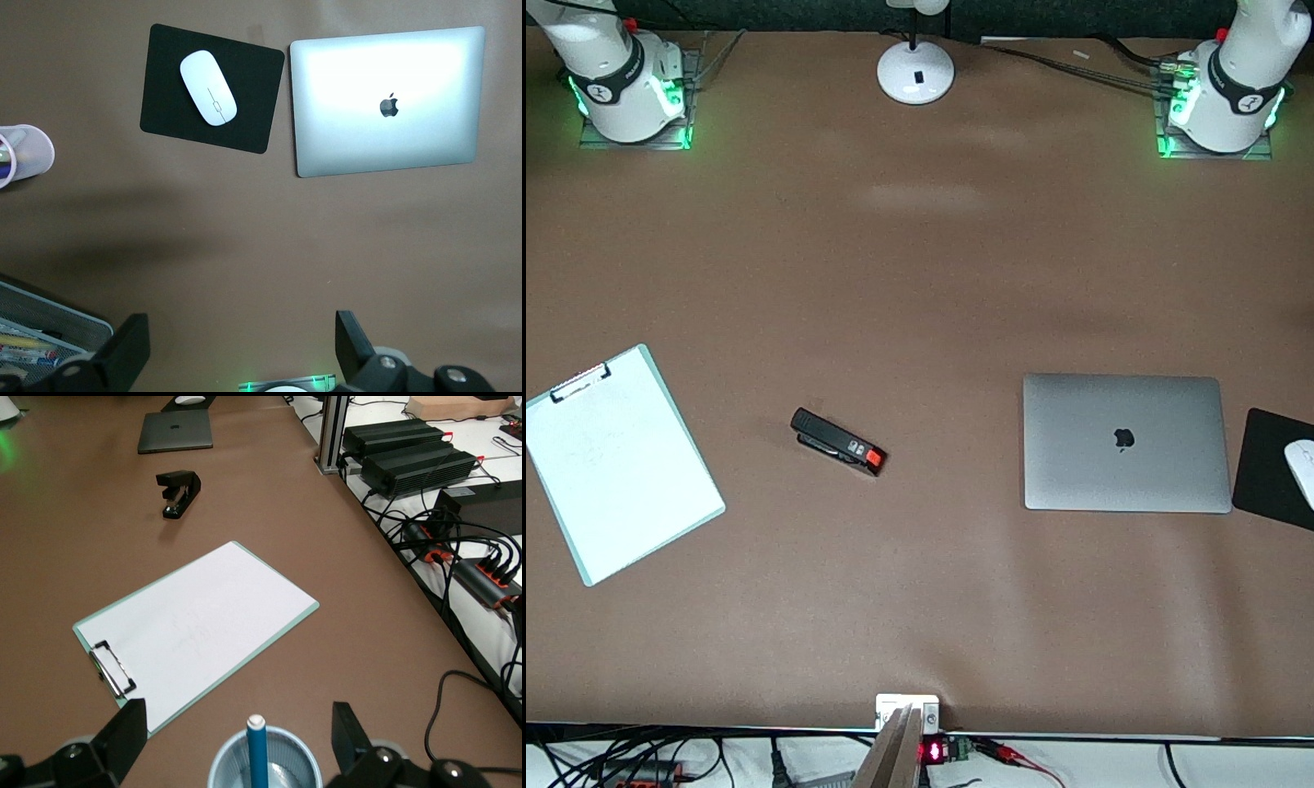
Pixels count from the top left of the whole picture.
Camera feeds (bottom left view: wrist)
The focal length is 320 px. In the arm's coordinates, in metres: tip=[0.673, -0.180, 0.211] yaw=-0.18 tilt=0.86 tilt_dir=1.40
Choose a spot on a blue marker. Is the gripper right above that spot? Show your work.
Blue marker: pixel (257, 753)
Going straight down, the gripper lands at: (251, 772)
Error right in the image ≈ 0.005 m
Error up in the image ≈ 0.011 m
Image right, in the arm's axes = (cos(yaw), sin(yaw)) = (cos(-0.18), sin(-0.18)) = (0.984, -0.179)
Image up, in the arm's axes = (-sin(yaw), cos(yaw)) = (0.179, 0.984)
Move = error right * image right + error up * image up = 0.005 * (0.984, -0.179) + 0.011 * (0.179, 0.984) = (0.007, 0.010) m
Goal = tip + move = (0.673, -0.180) + (0.007, 0.010) = (0.680, -0.170) m
Distance to move = sqrt(0.007^2 + 0.010^2) = 0.012 m
Lined up (within 0.02 m)? 0.012 < 0.02, so yes
